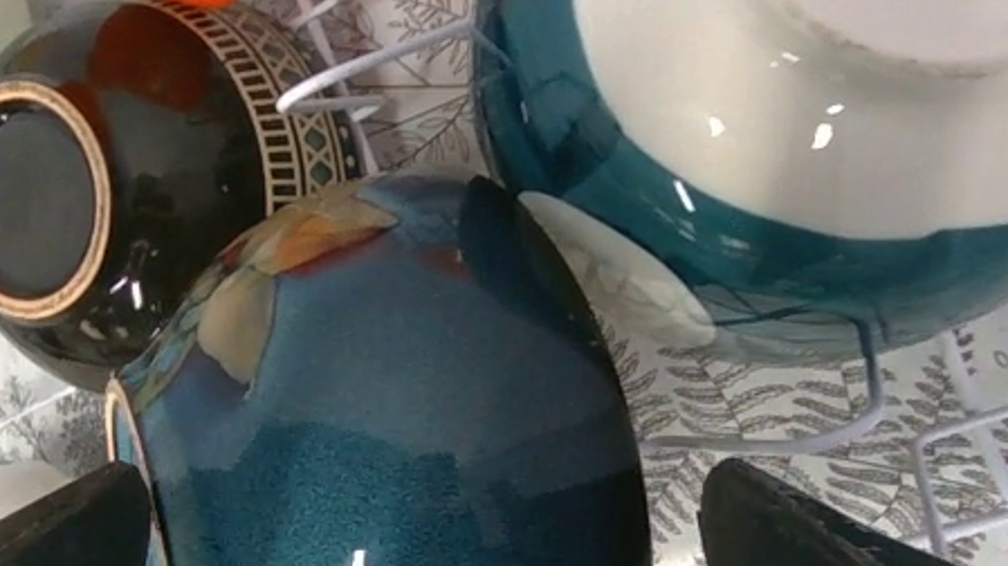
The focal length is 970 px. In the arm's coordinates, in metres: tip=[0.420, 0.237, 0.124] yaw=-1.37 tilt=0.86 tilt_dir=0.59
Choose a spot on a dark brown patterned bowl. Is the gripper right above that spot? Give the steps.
Dark brown patterned bowl: at (122, 192)
Where the gripper would land: (423, 478)
Gap right in the image ~ -0.084 m
Gap up in the image ~ 0.049 m
Image right, in the arm's axes = (cos(yaw), sin(yaw)) = (cos(-1.37), sin(-1.37)) = (0.199, -0.980)
Image up, in the arm's axes = (-sin(yaw), cos(yaw)) = (0.980, 0.199)
Move = gap right * image right + gap up * image up = -0.084 * (0.199, -0.980) + 0.049 * (0.980, 0.199) = (0.031, 0.092) m
New position = tip + move = (0.420, 0.237) + (0.031, 0.092) = (0.451, 0.329) m
Length of the move = sqrt(0.031**2 + 0.092**2) = 0.097 m
Lined up (within 0.02 m)? 0.097 >= 0.02, so no
